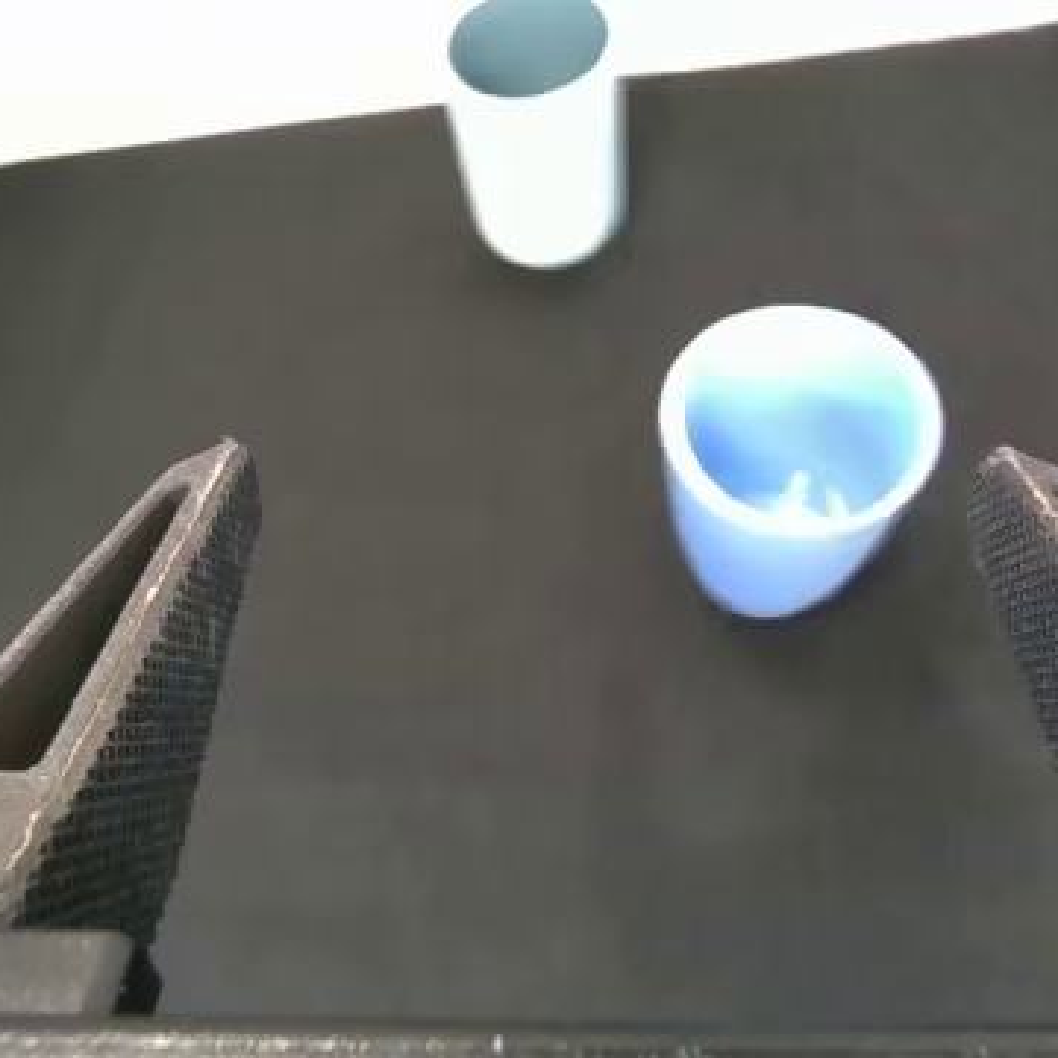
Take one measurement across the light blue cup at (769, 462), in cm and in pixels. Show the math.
True span: about 8.0 cm
Edges: (664, 477), (941, 438)
Span in the image = sqrt((941 - 664)^2 + (477 - 438)^2) = 280 px
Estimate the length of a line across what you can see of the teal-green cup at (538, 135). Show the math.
True span: about 6.8 cm
Edges: (454, 135), (621, 135)
Span in the image = 621 - 454 = 167 px
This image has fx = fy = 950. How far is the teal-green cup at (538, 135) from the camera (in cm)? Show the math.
Depth = focal length * true span / span in the image = 950 * 6.8 / 167 = 38.7 cm
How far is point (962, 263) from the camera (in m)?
0.414
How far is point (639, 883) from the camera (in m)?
0.327
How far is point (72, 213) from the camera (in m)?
0.509
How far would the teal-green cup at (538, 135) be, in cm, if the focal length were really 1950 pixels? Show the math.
Depth = focal length * true span / span in the image = 1950 * 6.8 / 167 = 79.4 cm
